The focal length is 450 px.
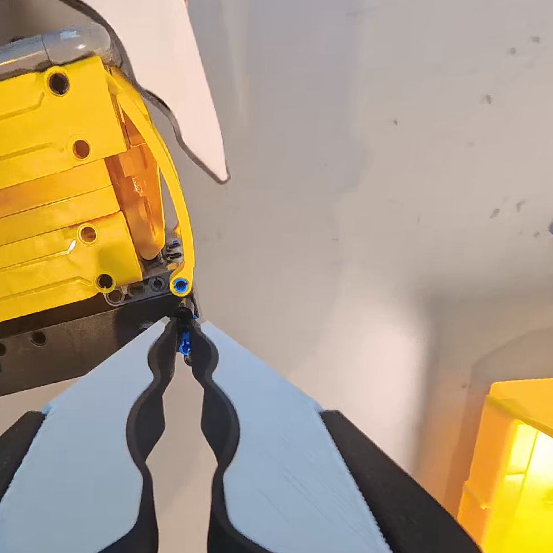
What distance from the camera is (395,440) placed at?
30.3 centimetres

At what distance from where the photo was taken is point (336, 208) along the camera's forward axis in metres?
0.260

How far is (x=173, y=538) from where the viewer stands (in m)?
0.296

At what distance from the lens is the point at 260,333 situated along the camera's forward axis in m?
0.270

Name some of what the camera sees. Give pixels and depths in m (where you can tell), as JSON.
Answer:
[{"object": "small blue-and-black pin", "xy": [182, 339]}, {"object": "curved yellow panel", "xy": [175, 201]}, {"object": "white table", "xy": [380, 2], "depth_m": 0.242}]

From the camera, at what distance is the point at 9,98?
0.121 meters

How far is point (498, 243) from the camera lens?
0.280 m

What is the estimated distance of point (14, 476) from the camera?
0.066m

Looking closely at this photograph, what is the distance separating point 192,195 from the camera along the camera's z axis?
24.5cm
